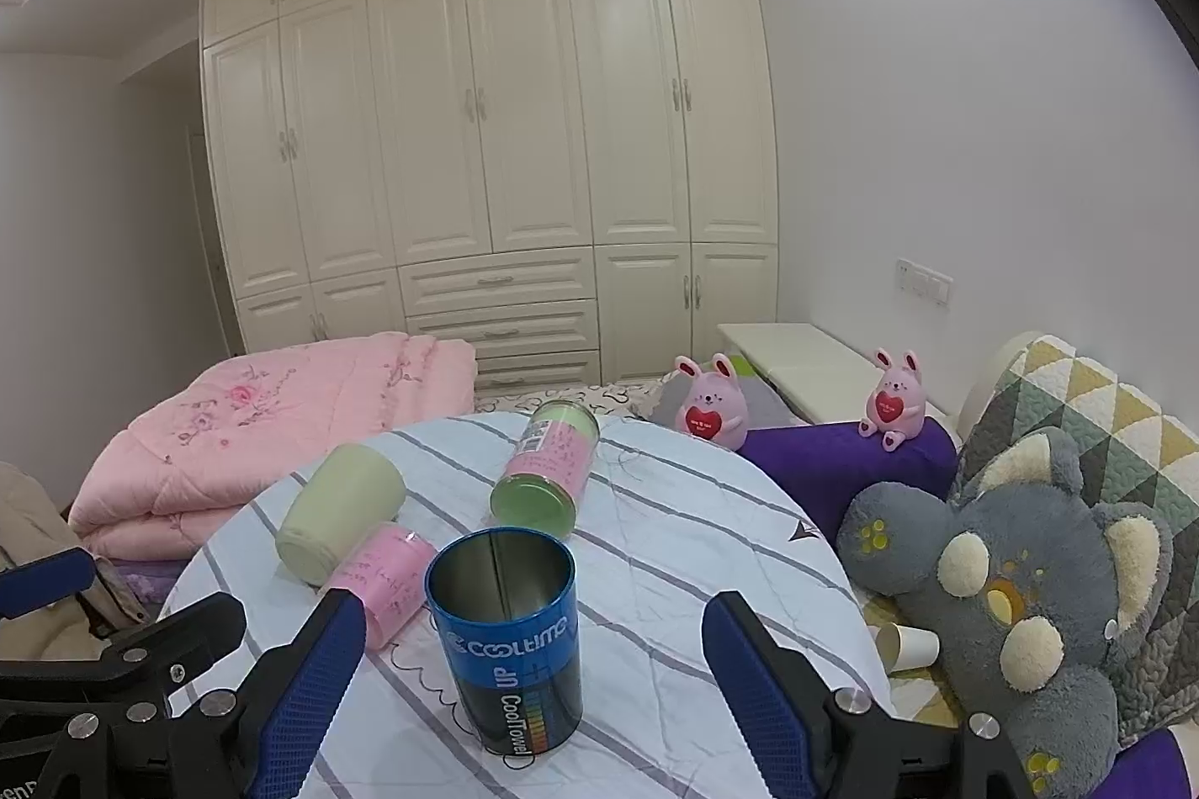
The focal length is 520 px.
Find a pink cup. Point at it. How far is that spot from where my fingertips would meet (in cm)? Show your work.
Where the fingertips would meet: at (535, 606), depth: about 12.9 cm
Pink cup: at (384, 571), depth: about 31.3 cm
Ahead = object depth - fingertip depth = 31.3 - 12.9 = 18.4 cm
Right of the fingertips: about -9.4 cm
Down from the fingertips: about 3.1 cm
Straight-line distance = sqrt(ahead^2 + right^2 + down^2) = sqrt(18.4^2 + (-9.4)^2 + 3.1^2) = 20.9 cm
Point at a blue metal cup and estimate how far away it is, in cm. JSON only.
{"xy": [501, 586], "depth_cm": 25.2}
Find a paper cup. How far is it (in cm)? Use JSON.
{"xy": [903, 648], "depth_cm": 53.9}
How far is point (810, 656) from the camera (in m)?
0.271
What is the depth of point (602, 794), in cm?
22.0
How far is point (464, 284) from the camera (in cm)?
201.3
